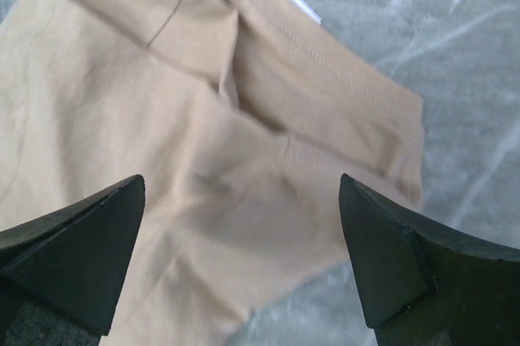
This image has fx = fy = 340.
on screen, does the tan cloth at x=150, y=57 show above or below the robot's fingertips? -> Above.
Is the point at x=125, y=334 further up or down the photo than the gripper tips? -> Down.
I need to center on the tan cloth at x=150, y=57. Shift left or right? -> Left.
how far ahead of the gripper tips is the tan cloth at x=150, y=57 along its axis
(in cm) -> About 8.2cm.
